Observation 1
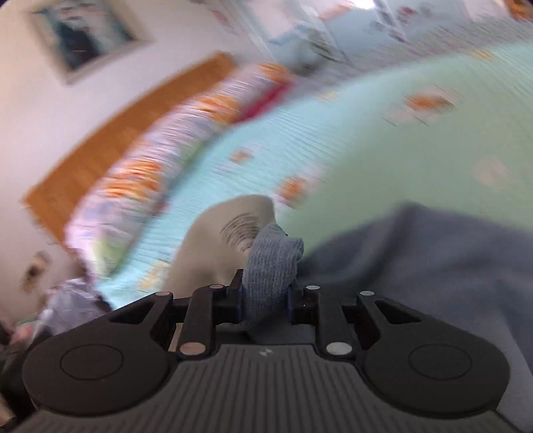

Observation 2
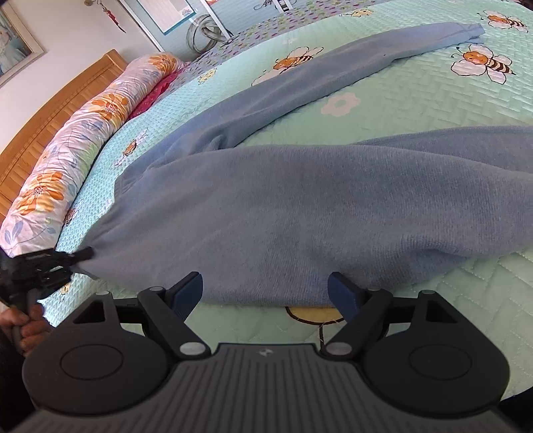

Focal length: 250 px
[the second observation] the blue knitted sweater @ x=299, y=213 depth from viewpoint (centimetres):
18.8
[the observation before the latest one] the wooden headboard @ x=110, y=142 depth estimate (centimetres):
107.0
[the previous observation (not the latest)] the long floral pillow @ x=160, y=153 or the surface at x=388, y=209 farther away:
long floral pillow @ x=160, y=153
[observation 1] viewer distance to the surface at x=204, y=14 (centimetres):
168.1
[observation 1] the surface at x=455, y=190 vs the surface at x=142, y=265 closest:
surface at x=455, y=190
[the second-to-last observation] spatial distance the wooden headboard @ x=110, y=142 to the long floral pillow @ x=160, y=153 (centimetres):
50.5
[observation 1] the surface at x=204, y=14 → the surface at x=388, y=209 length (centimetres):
246.1
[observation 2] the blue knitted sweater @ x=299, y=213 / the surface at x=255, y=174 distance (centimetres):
6.6
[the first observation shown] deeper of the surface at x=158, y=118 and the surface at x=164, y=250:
surface at x=158, y=118
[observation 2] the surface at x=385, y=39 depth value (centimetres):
29.1
